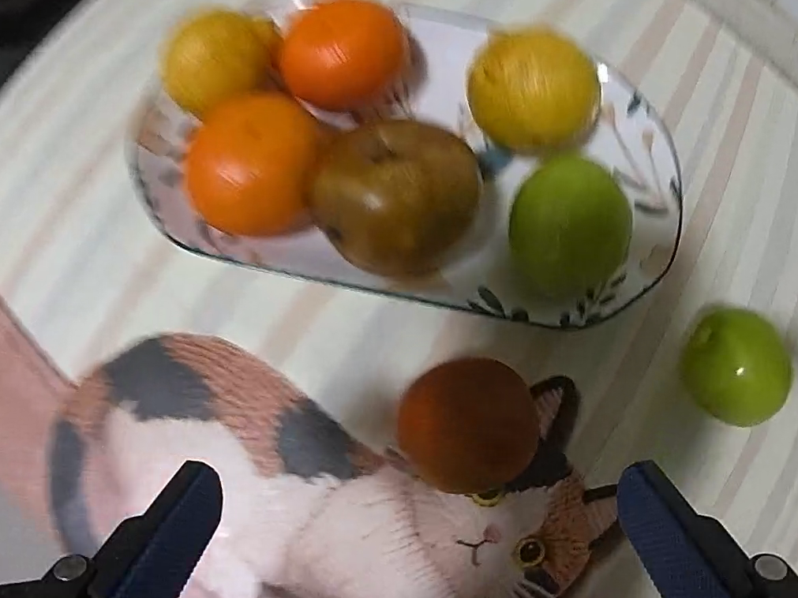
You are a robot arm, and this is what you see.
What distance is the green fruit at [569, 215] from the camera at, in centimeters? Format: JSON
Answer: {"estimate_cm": 17.7}
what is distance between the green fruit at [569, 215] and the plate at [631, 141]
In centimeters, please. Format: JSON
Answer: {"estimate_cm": 9.4}
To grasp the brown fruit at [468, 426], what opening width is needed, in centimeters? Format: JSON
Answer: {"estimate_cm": 5.2}
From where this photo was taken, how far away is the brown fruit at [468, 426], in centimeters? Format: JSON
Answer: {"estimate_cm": 16.7}
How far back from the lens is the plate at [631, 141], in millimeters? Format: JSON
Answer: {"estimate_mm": 228}
